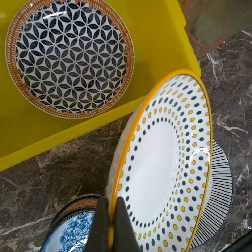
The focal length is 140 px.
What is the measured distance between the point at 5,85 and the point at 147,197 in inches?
10.92

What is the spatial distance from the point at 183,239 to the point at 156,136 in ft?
0.408

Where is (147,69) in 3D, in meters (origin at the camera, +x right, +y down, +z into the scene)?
(0.041, -0.106, 0.293)

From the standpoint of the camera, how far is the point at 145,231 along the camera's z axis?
0.512 feet

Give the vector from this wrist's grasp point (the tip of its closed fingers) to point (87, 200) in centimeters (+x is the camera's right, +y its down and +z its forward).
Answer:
(-4.2, 4.5, 9.8)

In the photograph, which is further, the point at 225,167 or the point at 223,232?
the point at 223,232

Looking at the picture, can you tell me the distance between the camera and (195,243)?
0.858 ft

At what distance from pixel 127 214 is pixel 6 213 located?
0.867ft

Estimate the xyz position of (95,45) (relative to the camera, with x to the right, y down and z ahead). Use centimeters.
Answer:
(-5.7, -14.1, 25.9)

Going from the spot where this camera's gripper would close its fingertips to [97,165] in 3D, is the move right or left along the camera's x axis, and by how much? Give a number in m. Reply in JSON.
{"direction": "left", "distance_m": 0.043}

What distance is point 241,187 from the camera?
34.7 centimetres

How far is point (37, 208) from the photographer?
0.231 m

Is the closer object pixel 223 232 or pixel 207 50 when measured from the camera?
pixel 207 50

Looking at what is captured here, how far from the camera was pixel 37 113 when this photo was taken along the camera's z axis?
0.233m

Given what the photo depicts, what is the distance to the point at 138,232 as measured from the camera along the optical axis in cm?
14.7

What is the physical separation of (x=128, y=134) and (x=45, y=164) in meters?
0.214

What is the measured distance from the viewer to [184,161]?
200mm

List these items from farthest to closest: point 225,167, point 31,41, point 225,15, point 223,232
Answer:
1. point 223,232
2. point 225,167
3. point 225,15
4. point 31,41

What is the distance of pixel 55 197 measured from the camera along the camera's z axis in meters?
0.240

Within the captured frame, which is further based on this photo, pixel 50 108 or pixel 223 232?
pixel 223 232

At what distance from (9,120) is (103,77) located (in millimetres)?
179

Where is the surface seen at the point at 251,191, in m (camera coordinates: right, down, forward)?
(0.280, 0.139, 0.353)

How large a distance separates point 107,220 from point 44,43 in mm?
275

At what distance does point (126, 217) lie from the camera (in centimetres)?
7.4

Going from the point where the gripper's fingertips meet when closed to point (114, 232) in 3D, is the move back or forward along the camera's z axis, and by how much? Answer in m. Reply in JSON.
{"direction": "back", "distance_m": 0.026}

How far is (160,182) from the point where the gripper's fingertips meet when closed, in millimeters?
96

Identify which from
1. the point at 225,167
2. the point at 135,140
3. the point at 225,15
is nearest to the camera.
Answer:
the point at 135,140
